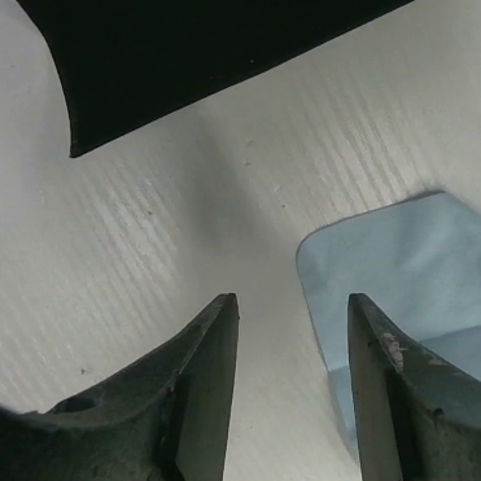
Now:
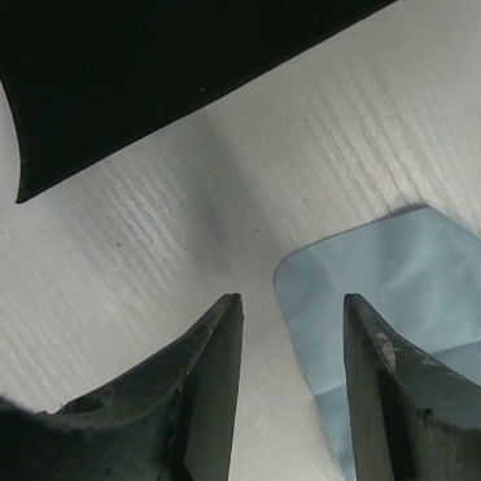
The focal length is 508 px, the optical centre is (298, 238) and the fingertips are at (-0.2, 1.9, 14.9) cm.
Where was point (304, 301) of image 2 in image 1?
[324, 277]
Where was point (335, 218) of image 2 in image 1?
[357, 199]
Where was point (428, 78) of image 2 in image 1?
[452, 72]
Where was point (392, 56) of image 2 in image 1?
[419, 49]
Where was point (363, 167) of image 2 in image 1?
[387, 152]
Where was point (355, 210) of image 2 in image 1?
[377, 192]
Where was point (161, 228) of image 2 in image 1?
[190, 201]
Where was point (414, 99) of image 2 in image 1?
[438, 90]
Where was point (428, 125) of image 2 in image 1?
[450, 115]
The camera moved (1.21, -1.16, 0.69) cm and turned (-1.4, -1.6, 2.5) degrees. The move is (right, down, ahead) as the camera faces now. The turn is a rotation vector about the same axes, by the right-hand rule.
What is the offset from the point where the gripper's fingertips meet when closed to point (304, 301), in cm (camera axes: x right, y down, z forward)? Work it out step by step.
In image 1: (324, 277)
Lens distortion: small
Without the rotation = (324, 277) rotated by (1.4, 1.6, -2.5) degrees = (340, 263)
Shift in y = 263 - 301 = -38 px
Pixels from centre = 263 - 238 = 25 px
Depth = (focal length × move down - pixels from centre × move ahead) / shift = (508 × (-1.16) - 25 × 0.69) / (-38) = (-589.28 - 17.25) / (-38) = -606.53 / (-38) = 16.0 cm
Right of the camera = (x - centre x) × depth / focal length = (304 - 298) × 16.0 / 508 = 0.2 cm
Down from the camera = (y - centre y) × depth / focal length = (301 - 238) × 16.0 / 508 = 2.0 cm
From the fingertips = (right, down, depth) - fingertips = (0.2, 2.0, 16.0) - (-0.2, 1.9, 14.9) = (0.4, 0.1, 1.1) cm
Would closing now pinch that exact spot? maybe
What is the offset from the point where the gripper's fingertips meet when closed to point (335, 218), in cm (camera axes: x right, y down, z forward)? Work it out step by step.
In image 1: (357, 199)
Lens distortion: small
Without the rotation = (357, 199) rotated by (1.4, 1.6, -2.5) degrees = (370, 183)
Shift in x = 370 - 335 = 35 px
Pixels from centre = 370 - 298 = 72 px
Depth = (focal length × move right - pixels from centre × move ahead) / shift = (508 × 1.21 - 72 × 0.69) / 35 = (614.68 - 49.68) / 35 = 565 / 35 = 16.1 cm
Right of the camera = (x - centre x) × depth / focal length = (335 - 298) × 16.1 / 508 = 1.2 cm
Down from the camera = (y - centre y) × depth / focal length = (218 - 238) × 16.1 / 508 = -0.6 cm
From the fingertips = (right, down, depth) - fingertips = (1.2, -0.6, 16.1) - (-0.2, 1.9, 14.9) = (1.4, -2.5, 1.2) cm
Would closing now pinch that exact spot? no
